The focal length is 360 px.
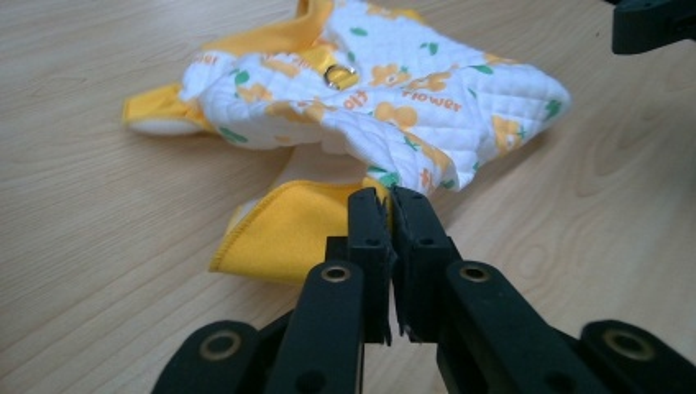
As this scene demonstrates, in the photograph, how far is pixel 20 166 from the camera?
19.5 centimetres

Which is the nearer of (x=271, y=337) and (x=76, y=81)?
(x=271, y=337)

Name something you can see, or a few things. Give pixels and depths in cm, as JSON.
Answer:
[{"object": "white quilting", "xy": [394, 91], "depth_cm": 19.7}]

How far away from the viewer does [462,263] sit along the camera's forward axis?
7.5cm

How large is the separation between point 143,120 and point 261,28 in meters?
0.10

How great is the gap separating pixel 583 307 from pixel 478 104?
11.9 centimetres

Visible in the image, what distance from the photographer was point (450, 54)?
0.778 ft

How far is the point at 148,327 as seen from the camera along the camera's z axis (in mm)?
153

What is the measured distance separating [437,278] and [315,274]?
0.03 m

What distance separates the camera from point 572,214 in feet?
0.70

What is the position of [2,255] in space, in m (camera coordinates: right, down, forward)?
(-0.162, 0.027, 0.166)

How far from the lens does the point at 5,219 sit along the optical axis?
6.93 inches

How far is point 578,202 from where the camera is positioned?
0.716ft

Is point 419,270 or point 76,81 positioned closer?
point 419,270

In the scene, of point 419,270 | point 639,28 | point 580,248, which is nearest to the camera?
point 419,270

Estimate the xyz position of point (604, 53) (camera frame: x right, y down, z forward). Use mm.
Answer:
(237, -133, 326)

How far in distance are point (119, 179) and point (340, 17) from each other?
7.19 inches

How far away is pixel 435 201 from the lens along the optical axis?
20.8 cm
